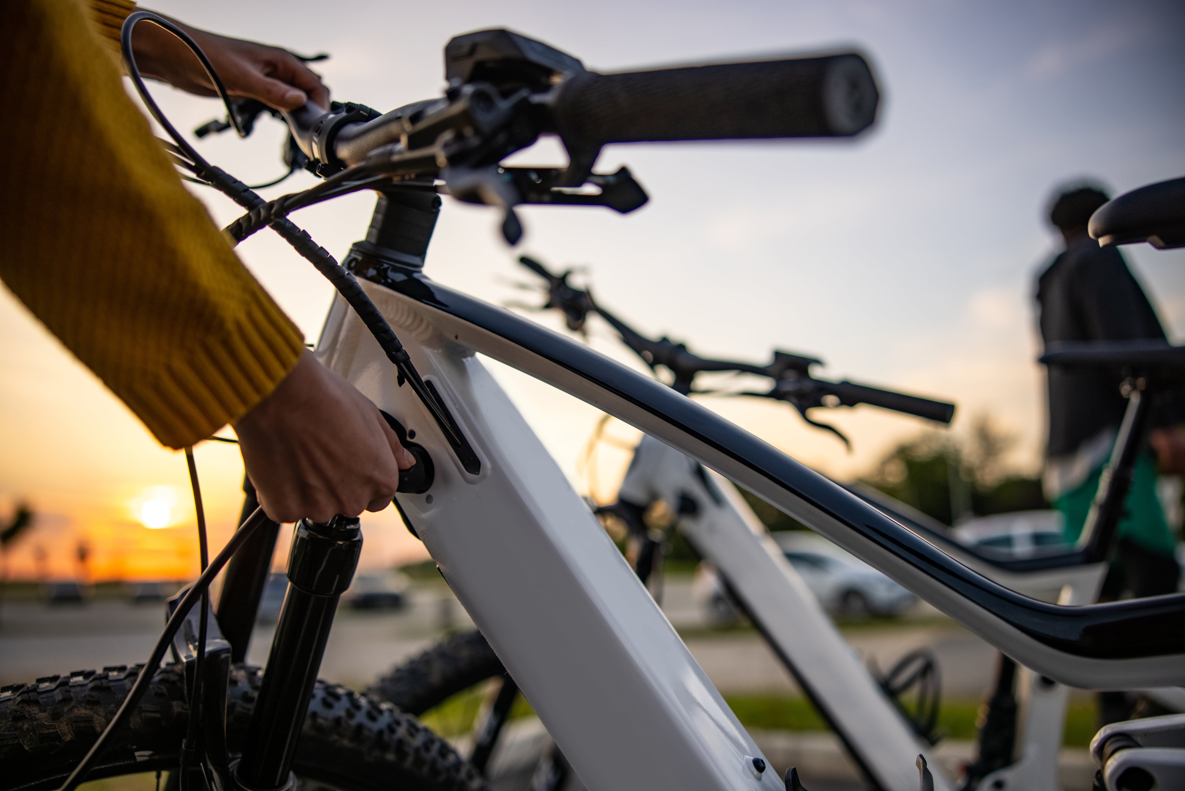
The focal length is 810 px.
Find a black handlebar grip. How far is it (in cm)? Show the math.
Pixel: (721, 101)
Endpoints: (552, 110), (877, 94)
Size in pixels = √((877 - 552)² + (110 - 94)²) = 325 px
Actual size ≈ 12.2 cm
Distance = focal length · actual size / size in pixels = 810 · 12.2 / 325 = 30.4 cm
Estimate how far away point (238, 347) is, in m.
0.343
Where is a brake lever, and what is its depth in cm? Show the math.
Pixel: (561, 195)
Endpoints: (499, 170), (648, 196)
Size in pixels = √((648 - 499)² + (196 - 170)²) = 151 px
Actual size ≈ 7.4 cm
Distance = focal length · actual size / size in pixels = 810 · 7.4 / 151 = 39.7 cm
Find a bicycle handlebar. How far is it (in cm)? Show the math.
Pixel: (591, 107)
Endpoints: (288, 121), (876, 88)
Size in pixels = √((876 - 288)² + (121 - 88)²) = 589 px
Actual size ≈ 24.0 cm
Distance = focal length · actual size / size in pixels = 810 · 24.0 / 589 = 33.0 cm
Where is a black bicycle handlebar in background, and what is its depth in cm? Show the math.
Pixel: (693, 365)
Endpoints: (519, 262), (946, 422)
Size in pixels = √((946 - 519)² + (422 - 262)²) = 456 px
Actual size ≈ 44.8 cm
Distance = focal length · actual size / size in pixels = 810 · 44.8 / 456 = 79.6 cm
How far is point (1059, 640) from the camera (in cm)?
43.9
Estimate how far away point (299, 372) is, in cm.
36.2
